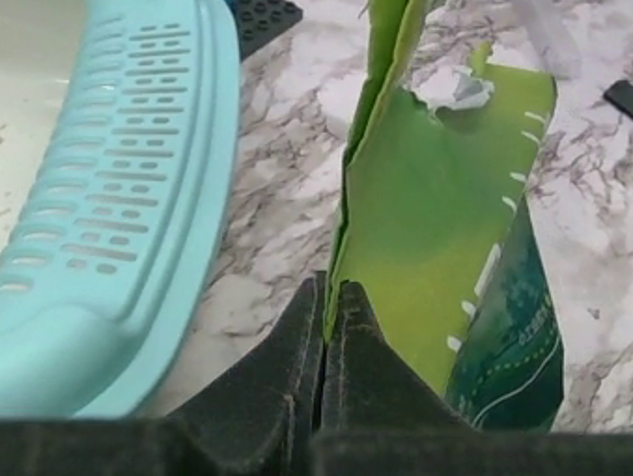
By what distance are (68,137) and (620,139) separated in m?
0.382

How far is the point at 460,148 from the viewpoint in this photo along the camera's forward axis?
0.209 meters

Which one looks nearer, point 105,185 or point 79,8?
point 105,185

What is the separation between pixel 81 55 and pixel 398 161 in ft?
0.859

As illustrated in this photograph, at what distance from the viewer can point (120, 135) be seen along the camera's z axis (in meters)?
0.343

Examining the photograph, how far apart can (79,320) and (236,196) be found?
0.667 feet

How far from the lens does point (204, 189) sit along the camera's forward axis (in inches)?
13.40

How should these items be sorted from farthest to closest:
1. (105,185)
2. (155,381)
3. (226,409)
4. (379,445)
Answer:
1. (105,185)
2. (155,381)
3. (226,409)
4. (379,445)

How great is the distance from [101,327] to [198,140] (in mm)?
112

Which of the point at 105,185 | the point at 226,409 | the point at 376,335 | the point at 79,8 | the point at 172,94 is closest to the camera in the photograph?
the point at 226,409

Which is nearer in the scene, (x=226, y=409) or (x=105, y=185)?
(x=226, y=409)

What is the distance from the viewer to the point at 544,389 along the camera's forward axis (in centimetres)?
28.3

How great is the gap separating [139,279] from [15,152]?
218 millimetres

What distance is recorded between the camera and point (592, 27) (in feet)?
1.977

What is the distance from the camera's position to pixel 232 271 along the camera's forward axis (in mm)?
428

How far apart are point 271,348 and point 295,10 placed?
0.500m

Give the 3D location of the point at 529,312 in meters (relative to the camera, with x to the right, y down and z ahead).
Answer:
(0.078, 0.027, 0.265)

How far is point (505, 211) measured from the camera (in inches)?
8.00

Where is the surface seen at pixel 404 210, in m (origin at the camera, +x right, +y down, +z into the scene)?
(0.022, -0.007, 0.183)

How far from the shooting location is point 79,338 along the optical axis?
0.268 metres

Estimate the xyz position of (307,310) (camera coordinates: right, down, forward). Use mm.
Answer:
(-1, 13, 128)

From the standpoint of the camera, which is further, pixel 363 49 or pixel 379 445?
pixel 363 49

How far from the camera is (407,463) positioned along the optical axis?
1.31 inches
